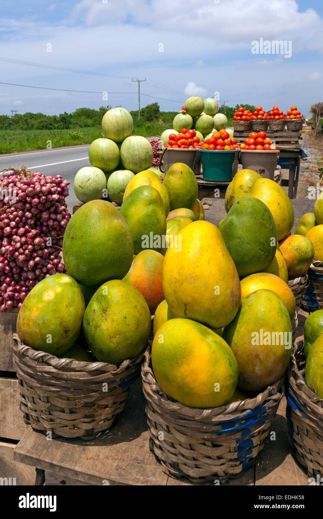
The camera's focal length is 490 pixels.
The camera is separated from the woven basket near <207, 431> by 85.7 cm.
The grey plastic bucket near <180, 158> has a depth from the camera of 307.2 cm.
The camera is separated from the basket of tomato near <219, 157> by 275.2 cm.
